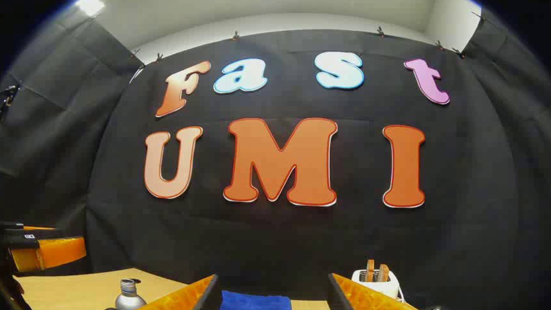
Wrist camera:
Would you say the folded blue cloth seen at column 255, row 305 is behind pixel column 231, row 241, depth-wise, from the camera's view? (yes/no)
No
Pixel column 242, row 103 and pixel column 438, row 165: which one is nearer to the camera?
Looks like pixel column 438, row 165.
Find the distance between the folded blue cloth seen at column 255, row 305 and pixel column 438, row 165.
Straight line: 31.0in.
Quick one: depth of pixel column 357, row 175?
I'd say 23.3in.
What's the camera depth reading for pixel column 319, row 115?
Somewhere near 26.6in.
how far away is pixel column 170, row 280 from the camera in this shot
I'd estimate 23.2in.
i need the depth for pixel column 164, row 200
27.0in or so.
